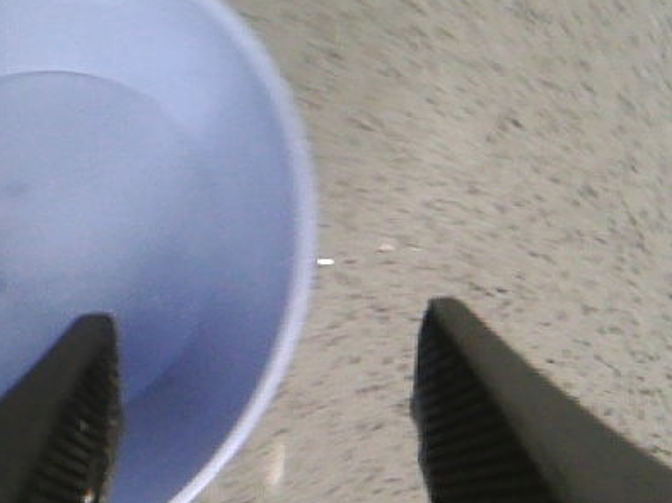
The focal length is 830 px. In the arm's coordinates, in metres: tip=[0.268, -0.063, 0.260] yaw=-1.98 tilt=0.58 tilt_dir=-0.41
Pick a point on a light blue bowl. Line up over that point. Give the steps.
Light blue bowl: pixel (2, 128)
Spot straight below the gripper: (276, 351)
Offset right in the picture ~ -0.081 m
Offset up in the picture ~ 0.067 m
Picture right, in the arm's axes = (cos(yaw), sin(yaw)) = (cos(-1.98), sin(-1.98)) = (-0.398, -0.917)
Picture up, in the arm's axes = (-sin(yaw), cos(yaw)) = (0.917, -0.398)
Move = offset right * picture right + offset up * picture up = -0.081 * (-0.398, -0.917) + 0.067 * (0.917, -0.398) = (0.094, 0.048) m
Target = tip + move = (0.268, -0.063) + (0.094, 0.048) = (0.362, -0.015) m
Distance to move = sqrt(0.094**2 + 0.048**2) = 0.106 m
Lined up before the move (within 0.02 m)? 0.106 >= 0.02, so no
